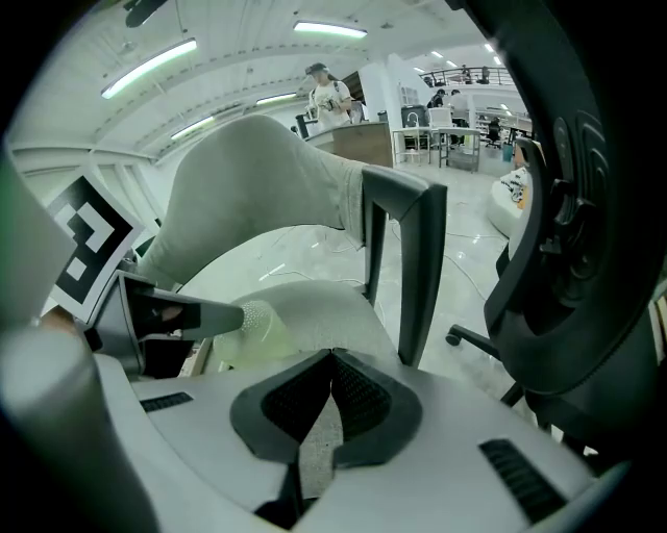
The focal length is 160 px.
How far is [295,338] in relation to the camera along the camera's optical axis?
0.755ft

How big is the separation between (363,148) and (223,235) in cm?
92.7

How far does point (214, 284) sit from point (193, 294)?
308 mm

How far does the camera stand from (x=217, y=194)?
0.28m

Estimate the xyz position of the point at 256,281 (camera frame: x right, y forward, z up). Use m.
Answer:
(-0.582, 1.113, -0.057)

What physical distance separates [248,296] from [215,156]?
0.33 m

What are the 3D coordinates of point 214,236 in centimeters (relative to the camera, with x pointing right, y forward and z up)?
(-28.7, 31.9, 8.9)

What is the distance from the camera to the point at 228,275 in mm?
1302

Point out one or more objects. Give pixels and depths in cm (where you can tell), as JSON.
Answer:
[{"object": "armrest post", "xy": [421, 262], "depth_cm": 9.8}, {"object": "cup", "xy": [250, 329]}]

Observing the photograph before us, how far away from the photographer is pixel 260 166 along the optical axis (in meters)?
0.26

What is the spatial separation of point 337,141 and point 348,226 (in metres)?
0.82

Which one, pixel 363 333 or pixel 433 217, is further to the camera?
pixel 363 333

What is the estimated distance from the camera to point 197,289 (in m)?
1.29

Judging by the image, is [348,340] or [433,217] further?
[348,340]

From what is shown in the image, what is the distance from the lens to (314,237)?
134.5 cm

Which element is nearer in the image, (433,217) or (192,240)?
(433,217)

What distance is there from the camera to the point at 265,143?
0.24m

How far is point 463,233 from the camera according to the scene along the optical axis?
0.94 metres
